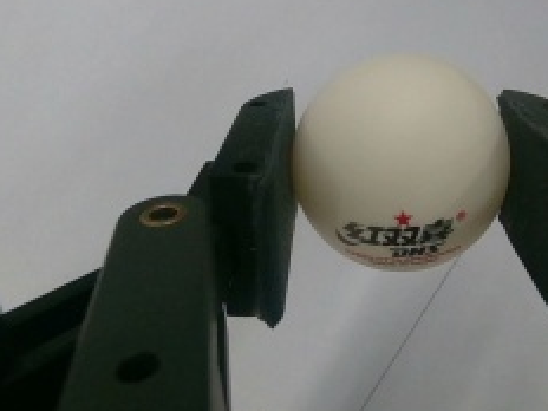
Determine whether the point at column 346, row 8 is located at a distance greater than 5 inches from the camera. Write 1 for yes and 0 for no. 1
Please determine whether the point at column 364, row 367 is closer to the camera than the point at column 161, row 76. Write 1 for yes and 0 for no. 1
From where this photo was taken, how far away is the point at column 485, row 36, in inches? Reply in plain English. Its depth is about 8.7 inches.
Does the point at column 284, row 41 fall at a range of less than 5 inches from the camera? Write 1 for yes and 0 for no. 0
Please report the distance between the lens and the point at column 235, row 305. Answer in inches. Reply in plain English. Looks like 3.4 inches.
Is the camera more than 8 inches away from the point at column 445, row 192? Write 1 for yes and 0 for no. 0
